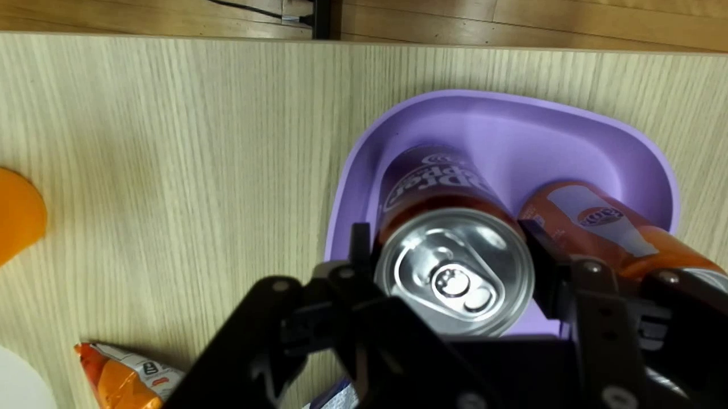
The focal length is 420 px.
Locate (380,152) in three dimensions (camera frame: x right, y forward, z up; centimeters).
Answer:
(0.7, 24.3, 2.8)

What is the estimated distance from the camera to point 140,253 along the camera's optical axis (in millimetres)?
283

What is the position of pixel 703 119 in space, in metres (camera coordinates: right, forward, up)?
(0.186, 0.231, 0.045)

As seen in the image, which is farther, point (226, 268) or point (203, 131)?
point (226, 268)

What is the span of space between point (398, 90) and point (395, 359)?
7.19 inches

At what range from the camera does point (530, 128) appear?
0.772 feet

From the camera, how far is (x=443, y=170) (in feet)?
0.58

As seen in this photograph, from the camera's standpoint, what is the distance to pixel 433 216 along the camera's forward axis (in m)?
0.14

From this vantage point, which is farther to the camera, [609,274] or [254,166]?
[254,166]

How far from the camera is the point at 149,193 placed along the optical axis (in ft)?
0.88

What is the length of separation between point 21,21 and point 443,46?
1.14 metres

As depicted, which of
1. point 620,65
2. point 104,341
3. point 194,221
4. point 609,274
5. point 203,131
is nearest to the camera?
point 609,274

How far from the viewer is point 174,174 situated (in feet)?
0.86

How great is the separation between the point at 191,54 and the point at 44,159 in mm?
124

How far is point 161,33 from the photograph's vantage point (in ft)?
3.05

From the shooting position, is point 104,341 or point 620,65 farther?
point 104,341

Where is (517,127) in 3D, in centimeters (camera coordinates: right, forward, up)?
(8.5, 23.6, 4.1)

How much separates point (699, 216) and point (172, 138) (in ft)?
1.06

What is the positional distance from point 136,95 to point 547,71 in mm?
237

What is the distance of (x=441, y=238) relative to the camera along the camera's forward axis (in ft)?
0.46

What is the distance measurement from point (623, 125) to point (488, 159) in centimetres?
6.9

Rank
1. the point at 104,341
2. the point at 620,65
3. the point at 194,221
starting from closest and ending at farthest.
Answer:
the point at 620,65 → the point at 194,221 → the point at 104,341

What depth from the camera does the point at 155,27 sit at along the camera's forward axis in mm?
928
